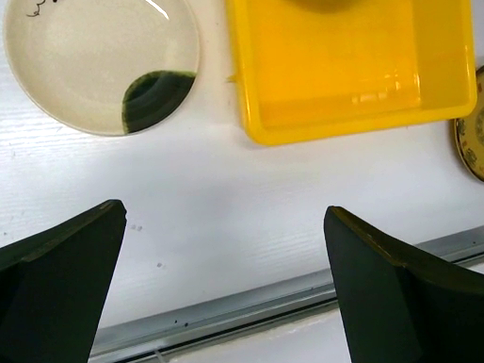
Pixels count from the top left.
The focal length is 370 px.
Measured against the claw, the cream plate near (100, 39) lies left.
